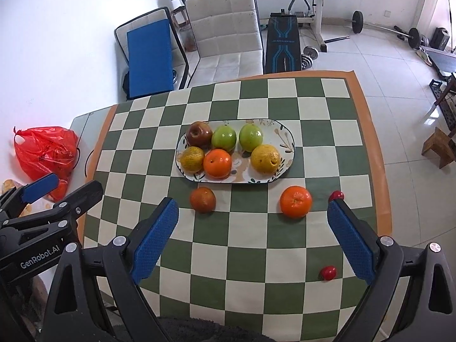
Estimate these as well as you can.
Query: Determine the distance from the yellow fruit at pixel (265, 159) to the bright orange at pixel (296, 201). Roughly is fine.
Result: 0.10 metres
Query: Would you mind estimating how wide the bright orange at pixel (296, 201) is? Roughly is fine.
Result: 0.06 metres
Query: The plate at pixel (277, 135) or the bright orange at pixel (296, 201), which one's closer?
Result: the bright orange
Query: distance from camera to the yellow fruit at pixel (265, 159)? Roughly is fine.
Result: 0.37 metres
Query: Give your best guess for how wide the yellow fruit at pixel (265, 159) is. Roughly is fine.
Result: 0.06 metres
